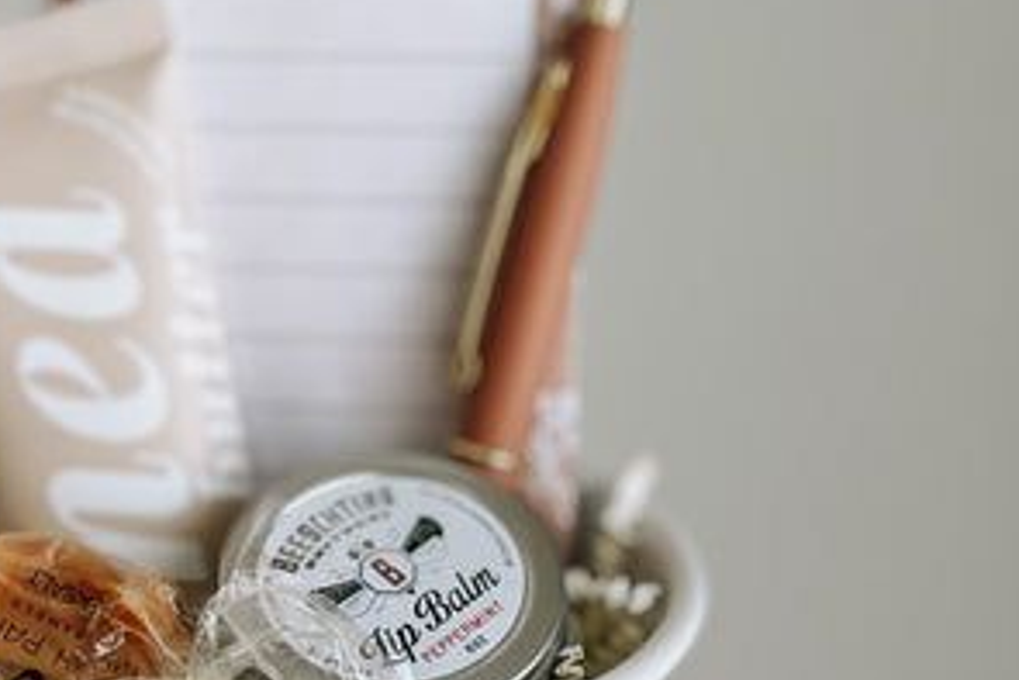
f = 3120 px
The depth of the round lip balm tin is 14.5 inches.
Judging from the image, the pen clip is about 1.8 inches long.
